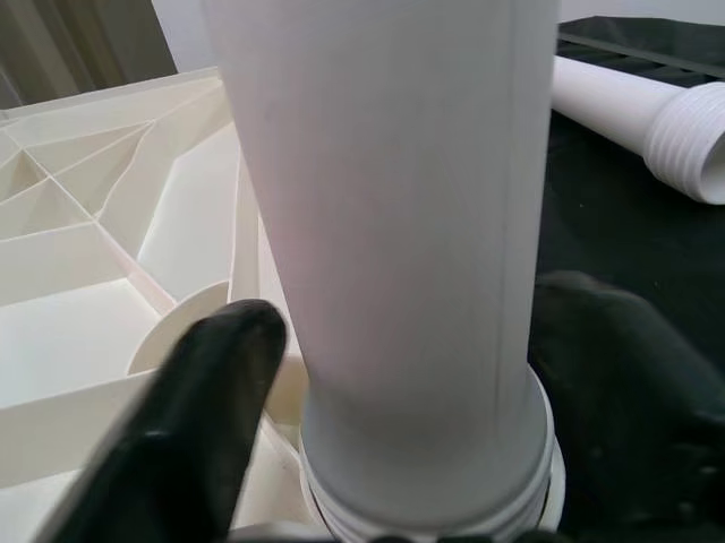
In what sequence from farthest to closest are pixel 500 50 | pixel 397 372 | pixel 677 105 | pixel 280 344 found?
1. pixel 677 105
2. pixel 280 344
3. pixel 397 372
4. pixel 500 50

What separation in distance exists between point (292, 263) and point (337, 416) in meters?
0.030

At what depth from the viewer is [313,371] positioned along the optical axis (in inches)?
3.00

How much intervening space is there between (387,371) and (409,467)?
0.020m

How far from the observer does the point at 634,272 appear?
209 millimetres

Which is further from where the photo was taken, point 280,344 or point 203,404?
point 280,344

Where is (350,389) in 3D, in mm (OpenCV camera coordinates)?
(-2, 19, 70)

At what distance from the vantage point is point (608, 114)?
290 millimetres

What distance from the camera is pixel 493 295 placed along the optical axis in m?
0.060

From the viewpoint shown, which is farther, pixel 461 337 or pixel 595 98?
pixel 595 98

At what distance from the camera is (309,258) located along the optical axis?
2.39 inches

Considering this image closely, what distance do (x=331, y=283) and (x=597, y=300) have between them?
4.3 centimetres

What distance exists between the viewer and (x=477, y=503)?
0.245 feet

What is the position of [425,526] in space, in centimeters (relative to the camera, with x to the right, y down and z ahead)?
(1.0, 4.4, 7.6)

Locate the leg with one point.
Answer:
(386, 226)

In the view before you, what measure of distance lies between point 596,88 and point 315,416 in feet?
1.014

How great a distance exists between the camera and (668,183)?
0.838ft

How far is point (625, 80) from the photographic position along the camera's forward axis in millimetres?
287
